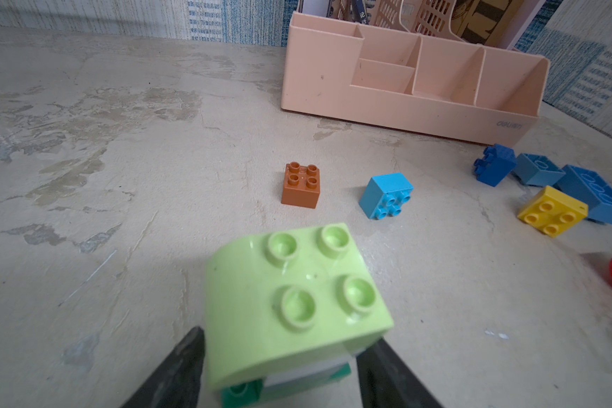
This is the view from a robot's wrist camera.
Prompt: False or true: the pink plastic organizer at (397, 109) is not larger than the brown brick at (301, 185) in real life?
Response: False.

Prompt: Which should you avoid if you want the larger object, the pink plastic organizer at (397, 109) or the light blue brick at (385, 195)?
Response: The light blue brick.

